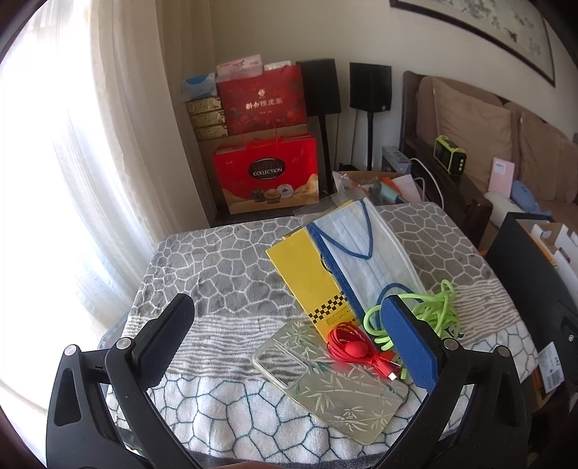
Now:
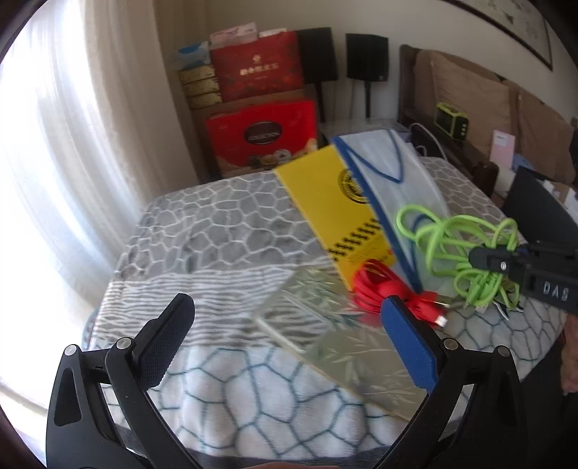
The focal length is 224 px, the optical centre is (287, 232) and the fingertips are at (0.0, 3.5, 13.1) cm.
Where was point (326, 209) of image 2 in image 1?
[308, 282]
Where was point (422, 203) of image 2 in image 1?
[390, 273]
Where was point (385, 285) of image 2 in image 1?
[350, 345]
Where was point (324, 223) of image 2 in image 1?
[305, 294]
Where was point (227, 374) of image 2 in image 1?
[230, 399]
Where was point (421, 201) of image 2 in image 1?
[389, 271]
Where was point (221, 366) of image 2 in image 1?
[225, 393]
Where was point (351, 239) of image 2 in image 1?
[328, 305]
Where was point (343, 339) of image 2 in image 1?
[317, 380]
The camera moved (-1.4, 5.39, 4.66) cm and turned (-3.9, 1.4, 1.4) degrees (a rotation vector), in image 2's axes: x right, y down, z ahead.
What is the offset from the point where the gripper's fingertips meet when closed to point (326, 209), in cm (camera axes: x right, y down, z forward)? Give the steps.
Same point in image 1: (308, 282)
Lens distortion: small
Corrected for the turn = (308, 282) rotated by (3.9, -1.4, -1.4) degrees = (303, 266)
Disparity in y = 266 - 209 = 57 px
Pixels from centre = 266 - 232 = 34 px
Depth = (focal length * move down - pixels from centre * move ahead) / disparity = (224 * 5.39 - 34 * 4.66) / 57 = (1207.36 - 158.44) / 57 = 1048.92 / 57 = 18.4 cm
Right of the camera = (x - centre x) * depth / focal length = (326 - 287) * 18.4 / 224 = 3.2 cm
Down from the camera = (y - centre y) * depth / focal length = (209 - 232) * 18.4 / 224 = -1.9 cm
Offset = (right, down, depth) - fingertips = (3.2, -1.9, 18.4) - (0.0, 3.5, 13.1) = (3.2, -5.4, 5.3) cm
If I closed now, would that point be between the fingertips? no
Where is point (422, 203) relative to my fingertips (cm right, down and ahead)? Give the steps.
Same point in image 1: (390, 273)
Lens distortion: too large to triangulate
Estimated depth ≈ 19.3 cm
Right of the camera ≈ 13.5 cm
Down from the camera ≈ -2.9 cm
Offset = (right, down, depth) - fingertips = (13.5, -2.9, 19.3) - (0.0, 3.5, 13.1) = (13.5, -6.4, 6.2) cm
If I closed now, would that point be between the fingertips? no
